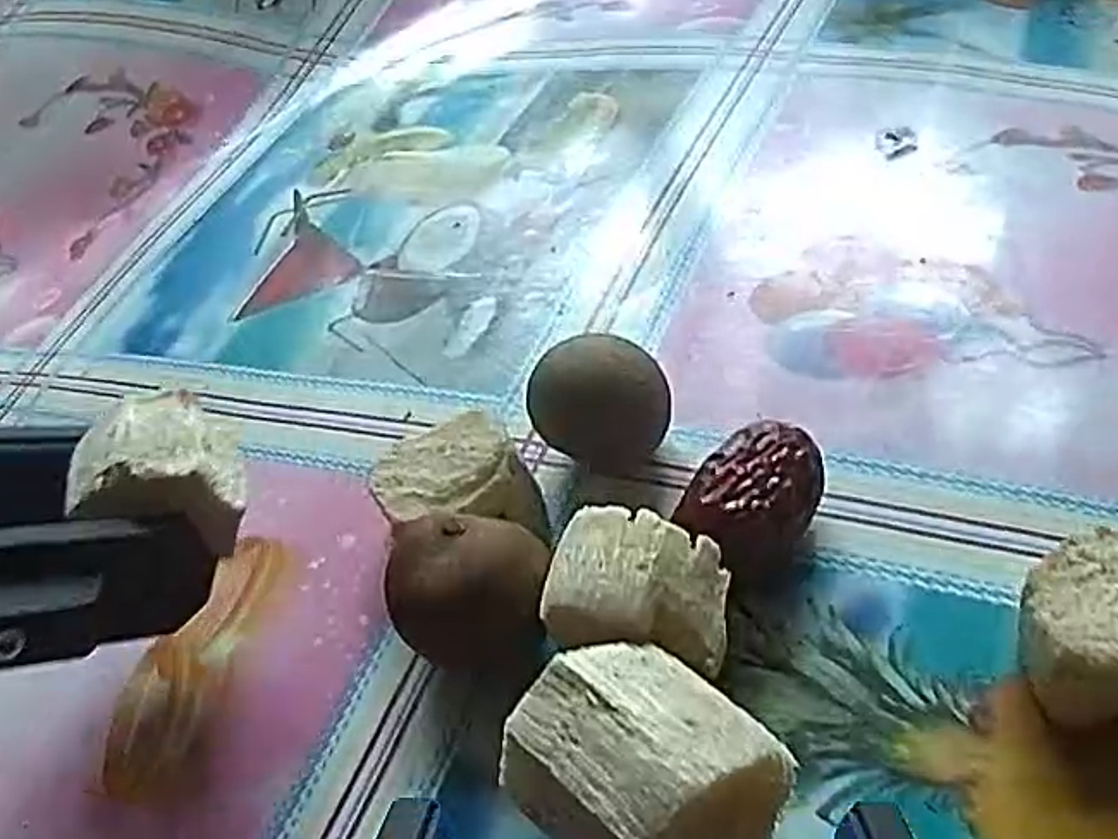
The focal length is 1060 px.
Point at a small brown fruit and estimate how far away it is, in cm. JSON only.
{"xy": [461, 588], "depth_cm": 14.4}
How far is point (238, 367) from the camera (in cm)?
21.9
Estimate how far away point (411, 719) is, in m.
0.158
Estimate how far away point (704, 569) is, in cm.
14.3
